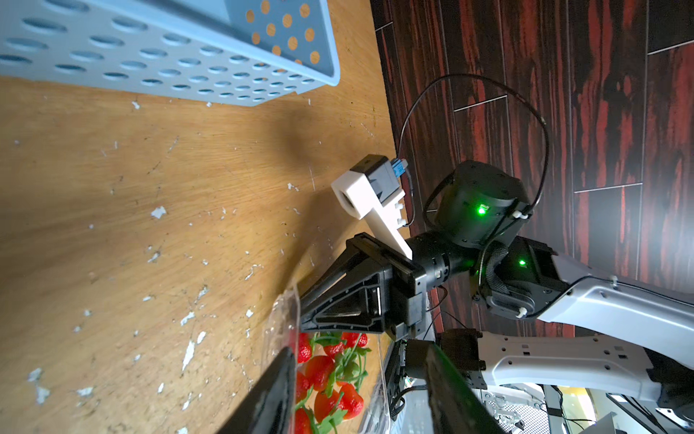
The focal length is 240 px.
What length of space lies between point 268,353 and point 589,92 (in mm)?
748

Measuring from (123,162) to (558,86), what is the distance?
743mm

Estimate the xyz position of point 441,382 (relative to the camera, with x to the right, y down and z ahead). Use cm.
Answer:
(2.6, 4.4, 7.0)

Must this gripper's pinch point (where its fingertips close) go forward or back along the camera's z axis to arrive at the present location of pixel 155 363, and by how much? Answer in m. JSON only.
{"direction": "forward", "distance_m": 0.041}

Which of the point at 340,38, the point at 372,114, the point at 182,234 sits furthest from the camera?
the point at 372,114

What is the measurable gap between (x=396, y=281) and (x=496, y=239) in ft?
0.336

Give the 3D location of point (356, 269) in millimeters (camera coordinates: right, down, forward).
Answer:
(4, 42, 212)

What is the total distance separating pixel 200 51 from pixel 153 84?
4.6 centimetres

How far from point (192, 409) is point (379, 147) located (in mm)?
491

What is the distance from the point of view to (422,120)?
2.140 feet

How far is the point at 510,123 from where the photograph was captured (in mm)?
582

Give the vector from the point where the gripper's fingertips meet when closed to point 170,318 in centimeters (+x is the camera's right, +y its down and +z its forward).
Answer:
(-10.9, 0.5, 4.9)

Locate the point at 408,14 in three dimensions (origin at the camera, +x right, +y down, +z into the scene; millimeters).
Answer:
(138, -468, 595)

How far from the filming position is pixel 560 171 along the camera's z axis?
578mm

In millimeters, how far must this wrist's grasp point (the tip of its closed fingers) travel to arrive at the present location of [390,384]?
377

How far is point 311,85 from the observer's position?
180mm

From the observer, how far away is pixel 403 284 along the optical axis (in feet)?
0.671

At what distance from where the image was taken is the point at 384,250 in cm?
22.1

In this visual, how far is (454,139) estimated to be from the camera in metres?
0.637

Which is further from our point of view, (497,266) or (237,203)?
(497,266)

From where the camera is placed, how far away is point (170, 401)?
0.463ft

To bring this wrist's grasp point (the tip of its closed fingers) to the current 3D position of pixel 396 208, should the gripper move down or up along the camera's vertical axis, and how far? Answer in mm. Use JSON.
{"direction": "up", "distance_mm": 58}

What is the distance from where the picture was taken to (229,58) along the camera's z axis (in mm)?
117

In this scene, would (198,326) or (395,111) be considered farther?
(395,111)

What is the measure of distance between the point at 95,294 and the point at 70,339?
0.060 ft

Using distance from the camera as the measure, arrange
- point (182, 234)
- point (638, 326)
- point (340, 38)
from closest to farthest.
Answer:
point (182, 234), point (638, 326), point (340, 38)

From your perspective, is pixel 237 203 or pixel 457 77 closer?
pixel 237 203
